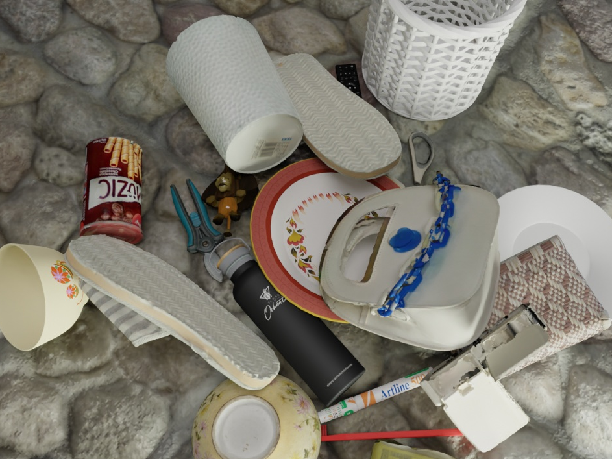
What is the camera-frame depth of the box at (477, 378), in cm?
59.4
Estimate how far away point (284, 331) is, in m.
0.669
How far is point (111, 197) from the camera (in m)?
0.701
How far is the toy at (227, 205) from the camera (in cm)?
74.6
